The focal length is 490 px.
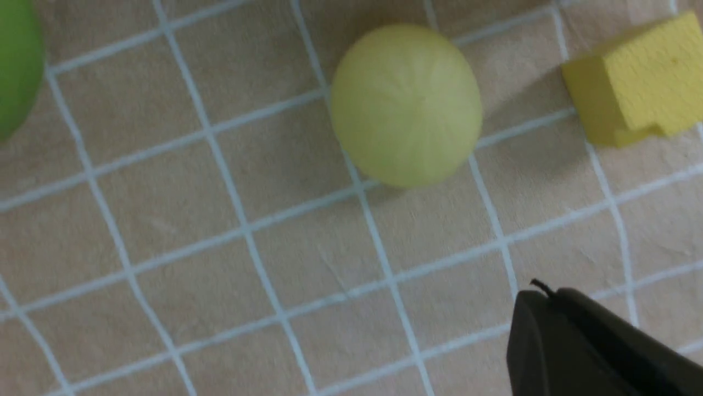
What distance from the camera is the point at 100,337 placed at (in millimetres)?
203

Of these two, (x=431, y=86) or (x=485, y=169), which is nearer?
(x=431, y=86)

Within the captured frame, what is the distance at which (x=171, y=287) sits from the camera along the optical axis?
0.202 metres

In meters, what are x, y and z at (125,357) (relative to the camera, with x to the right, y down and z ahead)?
(-0.094, 0.063, 0.205)

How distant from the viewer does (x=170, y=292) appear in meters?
0.202

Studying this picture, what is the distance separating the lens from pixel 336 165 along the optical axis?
7.84 inches

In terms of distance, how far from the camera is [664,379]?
0.084m

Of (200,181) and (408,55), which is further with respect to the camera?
(200,181)

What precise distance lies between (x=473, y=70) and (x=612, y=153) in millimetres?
68

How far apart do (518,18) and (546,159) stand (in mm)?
57

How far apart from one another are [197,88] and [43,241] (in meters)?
0.086

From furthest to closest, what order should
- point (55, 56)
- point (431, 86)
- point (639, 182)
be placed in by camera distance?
point (639, 182), point (55, 56), point (431, 86)

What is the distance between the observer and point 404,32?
164 millimetres

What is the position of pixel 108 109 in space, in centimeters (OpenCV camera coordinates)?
(-9.4, -3.6, 19.1)

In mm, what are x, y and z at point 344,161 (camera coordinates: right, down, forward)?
(-4, -17, 199)

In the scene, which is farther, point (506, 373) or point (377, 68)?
point (506, 373)

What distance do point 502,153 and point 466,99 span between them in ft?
0.159

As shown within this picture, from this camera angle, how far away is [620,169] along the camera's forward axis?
0.207 m

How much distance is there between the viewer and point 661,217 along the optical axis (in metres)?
0.211

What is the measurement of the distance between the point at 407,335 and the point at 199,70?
13.6 cm

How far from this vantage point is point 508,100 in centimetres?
20.1

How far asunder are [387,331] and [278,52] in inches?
4.80

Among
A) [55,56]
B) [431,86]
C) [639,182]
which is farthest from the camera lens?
[639,182]
